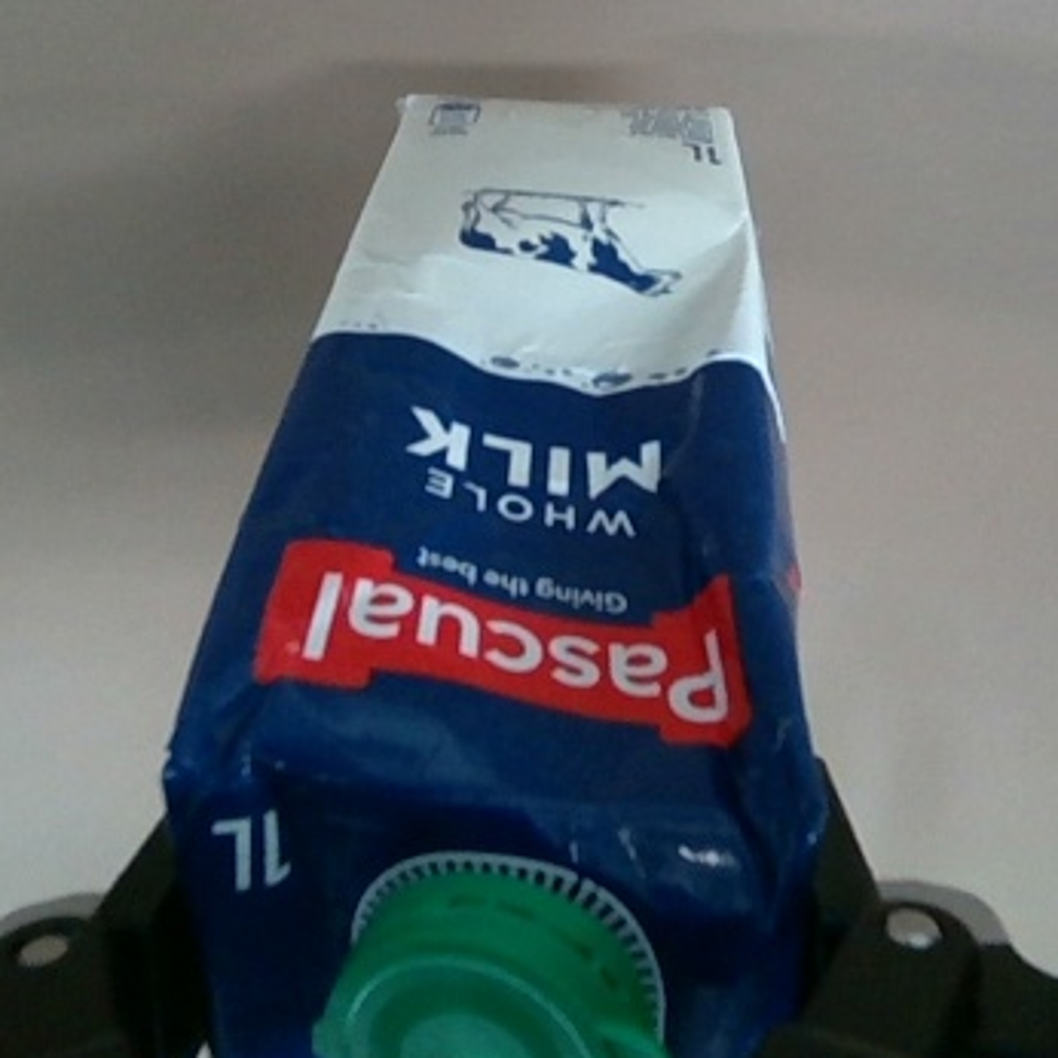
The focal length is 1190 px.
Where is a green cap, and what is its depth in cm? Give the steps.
Location: (496, 995)
Edge pixels: (337, 980), (652, 980)
Span in pixels = 652 − 337 = 315 px
True span ≈ 3.0 cm
Distance = focal length × true span / span in pixels = 1190 × 3.0 / 315 = 11.3 cm
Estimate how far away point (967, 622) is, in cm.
46.1
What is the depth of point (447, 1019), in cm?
10.8
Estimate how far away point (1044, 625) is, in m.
0.462
